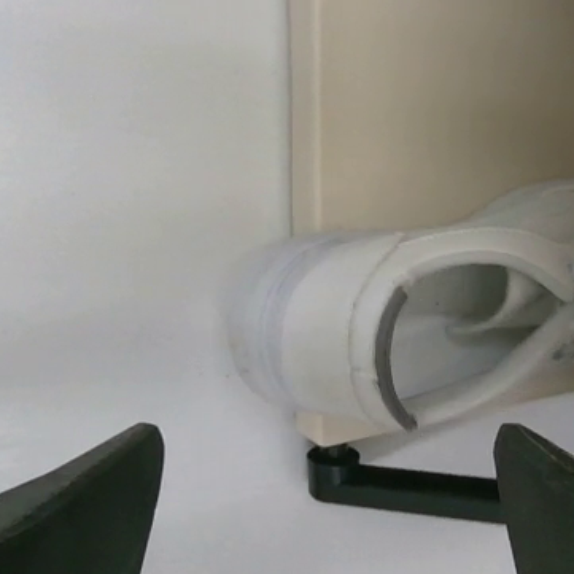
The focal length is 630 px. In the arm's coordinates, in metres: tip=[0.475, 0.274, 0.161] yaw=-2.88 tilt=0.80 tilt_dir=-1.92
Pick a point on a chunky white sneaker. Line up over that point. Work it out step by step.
Chunky white sneaker: pixel (563, 258)
Spot straight below the gripper: (167, 334)
Offset right in the picture: about 0.109 m
Offset up in the picture: about 0.037 m
Picture right, in the arm's axes = (cos(yaw), sin(yaw)) = (cos(-2.88), sin(-2.88)) = (-0.966, -0.259)
Picture up, in the arm's axes = (-sin(yaw), cos(yaw)) = (0.259, -0.966)
Move = offset right * picture right + offset up * picture up = 0.109 * (-0.966, -0.259) + 0.037 * (0.259, -0.966) = (-0.096, -0.064) m
Target = tip + move = (0.475, 0.274) + (-0.096, -0.064) = (0.379, 0.210) m
Distance to move = sqrt((-0.096)^2 + (-0.064)^2) = 0.115 m
Lined up to begin with (within 0.02 m)? 0.115 >= 0.02, so no
